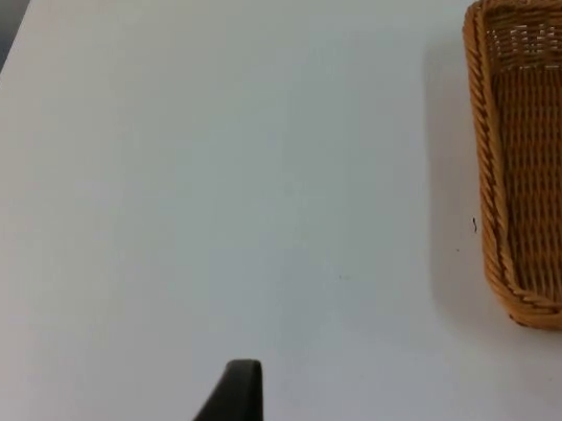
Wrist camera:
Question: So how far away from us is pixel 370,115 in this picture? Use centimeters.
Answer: 54

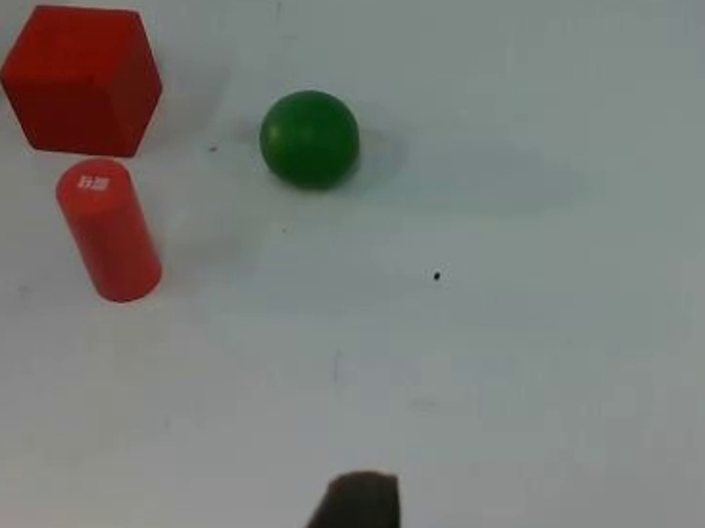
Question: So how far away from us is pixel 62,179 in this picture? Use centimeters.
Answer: 46

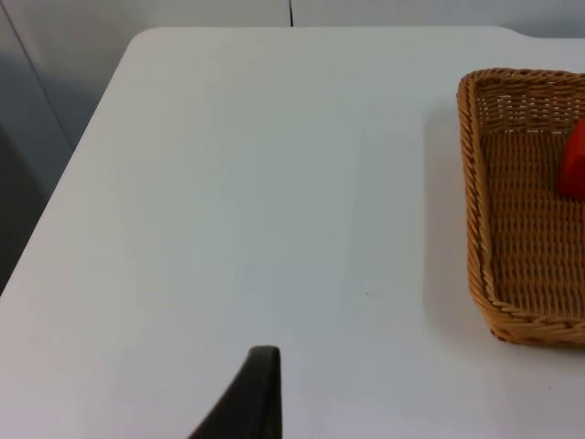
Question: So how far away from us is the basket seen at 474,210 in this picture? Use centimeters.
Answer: 44

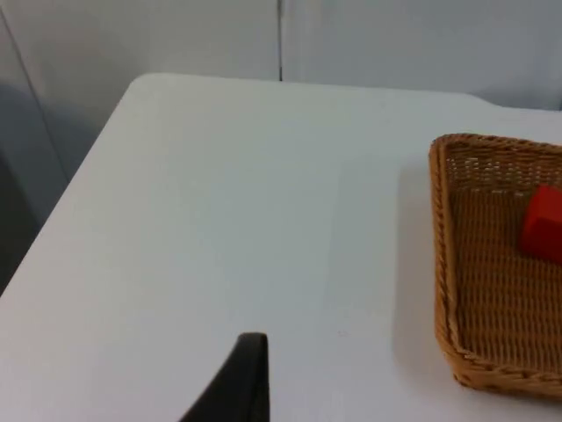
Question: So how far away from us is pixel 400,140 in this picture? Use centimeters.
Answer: 68

